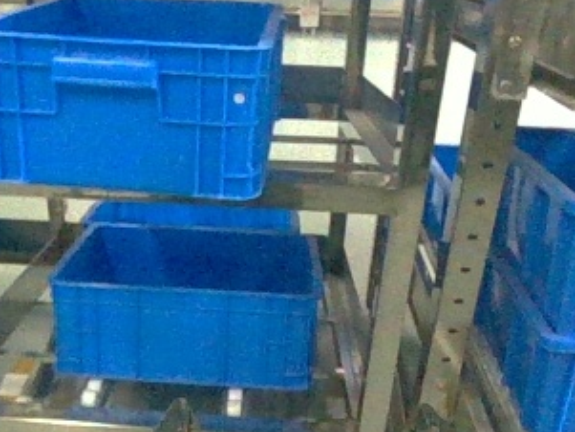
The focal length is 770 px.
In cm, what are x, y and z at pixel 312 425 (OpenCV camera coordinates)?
(3.5, 32.0, 115.9)

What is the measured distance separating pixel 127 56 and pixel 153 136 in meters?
0.09

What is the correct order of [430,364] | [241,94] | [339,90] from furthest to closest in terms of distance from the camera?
[339,90] → [430,364] → [241,94]

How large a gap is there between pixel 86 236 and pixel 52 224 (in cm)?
39.3

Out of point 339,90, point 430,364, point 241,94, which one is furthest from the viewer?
point 339,90

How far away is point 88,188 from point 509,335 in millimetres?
633

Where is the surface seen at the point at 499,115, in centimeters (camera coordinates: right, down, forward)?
(24.5, -11.6, 92.6)

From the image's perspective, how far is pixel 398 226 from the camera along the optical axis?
0.95 metres

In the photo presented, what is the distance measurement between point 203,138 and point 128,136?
0.08 meters

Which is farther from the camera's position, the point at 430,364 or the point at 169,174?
the point at 430,364

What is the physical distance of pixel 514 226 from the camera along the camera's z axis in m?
1.12

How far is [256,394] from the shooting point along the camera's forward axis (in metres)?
1.22

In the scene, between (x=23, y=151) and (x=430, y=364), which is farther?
(x=430, y=364)

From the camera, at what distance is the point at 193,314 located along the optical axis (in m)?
1.16

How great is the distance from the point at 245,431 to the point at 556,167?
659mm

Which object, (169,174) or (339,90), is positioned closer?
(169,174)

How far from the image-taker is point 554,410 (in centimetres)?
100.2

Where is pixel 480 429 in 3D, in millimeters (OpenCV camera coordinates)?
(253, 285, 1026)

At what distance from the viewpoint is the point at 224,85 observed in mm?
770

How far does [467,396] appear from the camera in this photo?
1.10m

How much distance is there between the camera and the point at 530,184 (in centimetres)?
106.6

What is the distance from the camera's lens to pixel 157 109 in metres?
0.78

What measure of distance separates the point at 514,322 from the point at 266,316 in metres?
0.36
